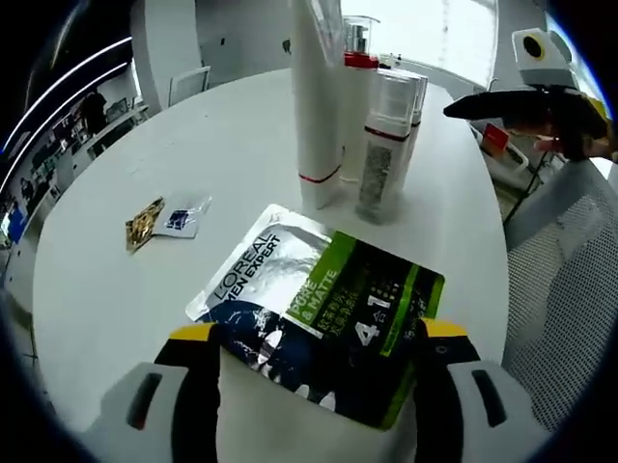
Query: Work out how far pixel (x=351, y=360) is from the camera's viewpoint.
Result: I'd estimate 10.2 centimeters.
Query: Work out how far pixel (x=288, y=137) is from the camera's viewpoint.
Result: I'd estimate 28.2 centimeters.
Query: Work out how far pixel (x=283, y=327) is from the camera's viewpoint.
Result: I'd estimate 11.5 centimeters.
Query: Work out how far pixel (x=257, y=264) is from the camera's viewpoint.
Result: I'd estimate 14.5 centimeters.
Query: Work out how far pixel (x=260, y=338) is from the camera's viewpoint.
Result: I'd estimate 11.1 centimeters.
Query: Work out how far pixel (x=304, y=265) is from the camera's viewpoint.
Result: I'd estimate 14.3 centimeters.
